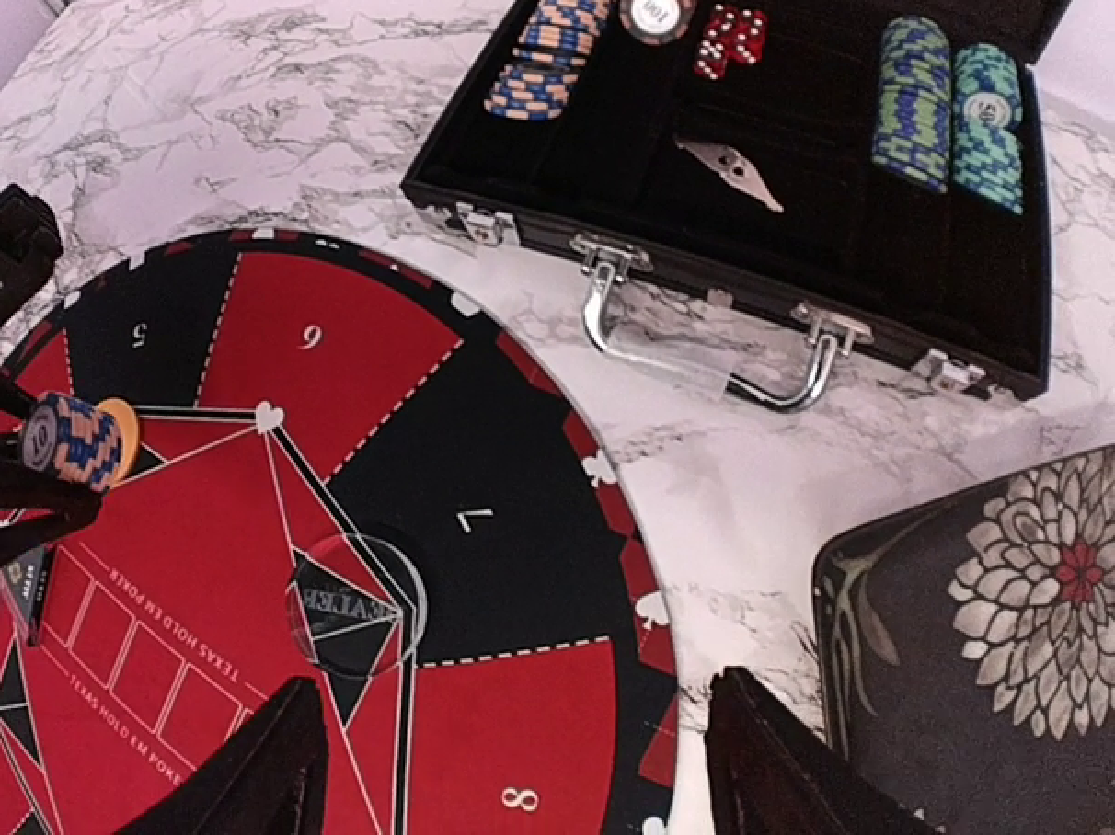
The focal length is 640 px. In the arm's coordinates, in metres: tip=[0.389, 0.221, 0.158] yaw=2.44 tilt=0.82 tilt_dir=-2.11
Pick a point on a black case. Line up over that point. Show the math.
Black case: at (941, 273)
Spot straight below the gripper: (578, 652)
Error right in the image ≈ 0.168 m
Error up in the image ≈ 0.141 m
Image right, in the arm's axes = (cos(yaw), sin(yaw)) = (cos(2.44), sin(2.44)) = (-0.764, 0.645)
Image up, in the arm's axes = (-sin(yaw), cos(yaw)) = (-0.645, -0.764)
Move = error right × image right + error up × image up = 0.168 × (-0.764, 0.645) + 0.141 × (-0.645, -0.764) = (-0.219, 0.001) m
New position = tip + move = (0.389, 0.221) + (-0.219, 0.001) = (0.170, 0.222) m
Length of the move = √((-0.219)² + 0.001²) = 0.219 m
Lined up already (within 0.02 m)? 0.219 ≥ 0.02, so no
